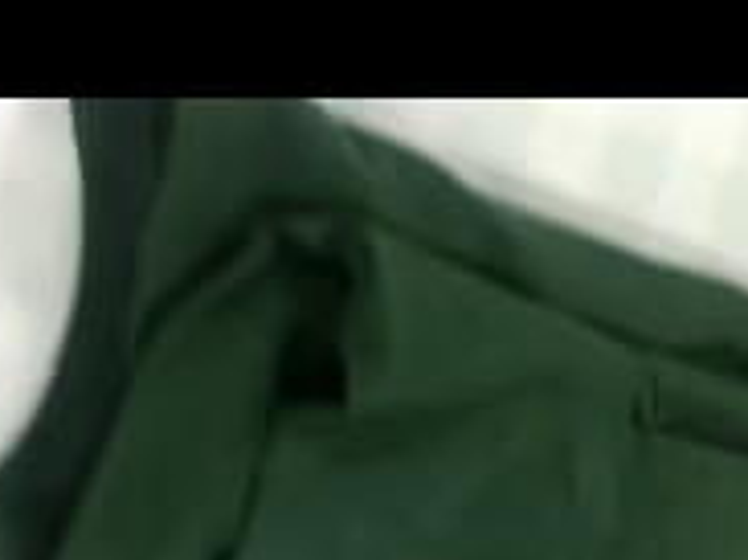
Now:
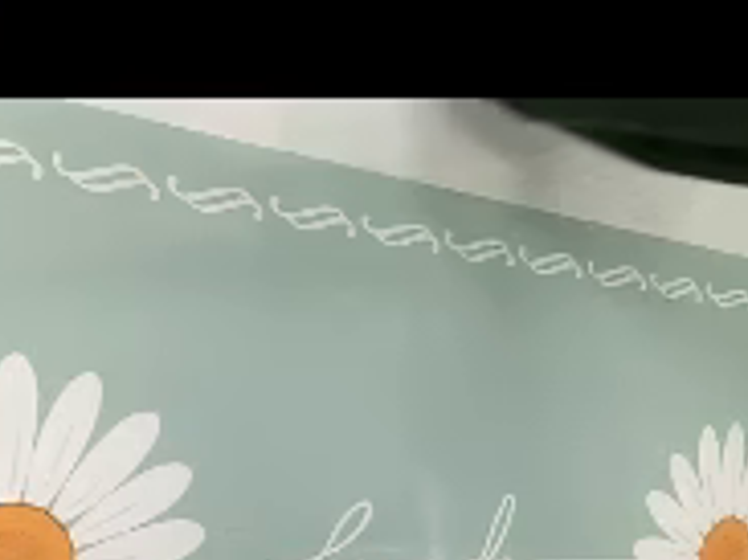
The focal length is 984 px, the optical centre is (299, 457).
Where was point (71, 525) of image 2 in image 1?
out of view
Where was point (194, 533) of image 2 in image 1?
out of view
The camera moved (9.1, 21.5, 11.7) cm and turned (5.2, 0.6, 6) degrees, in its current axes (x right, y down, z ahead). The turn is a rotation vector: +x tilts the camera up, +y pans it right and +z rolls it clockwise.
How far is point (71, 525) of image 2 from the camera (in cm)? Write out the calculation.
Same point in image 1: out of view, so can't triangulate
Depth by eye ≈ 28.4 cm
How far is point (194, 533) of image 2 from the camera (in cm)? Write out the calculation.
Same point in image 1: out of view, so can't triangulate
Depth by eye ≈ 30.4 cm
